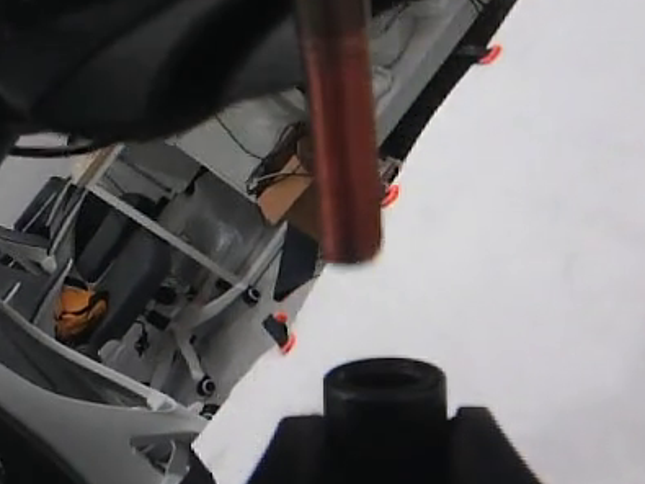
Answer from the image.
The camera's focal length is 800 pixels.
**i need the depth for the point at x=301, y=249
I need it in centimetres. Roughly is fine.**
274 centimetres or so.

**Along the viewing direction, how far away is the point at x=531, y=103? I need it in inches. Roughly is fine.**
Looks like 23 inches.

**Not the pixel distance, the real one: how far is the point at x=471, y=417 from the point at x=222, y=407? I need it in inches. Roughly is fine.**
Approximately 24 inches.

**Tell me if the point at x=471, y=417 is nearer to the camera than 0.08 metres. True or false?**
False.

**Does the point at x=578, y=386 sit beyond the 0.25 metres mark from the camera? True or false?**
True.

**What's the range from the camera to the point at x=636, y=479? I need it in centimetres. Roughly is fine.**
34 centimetres from the camera.

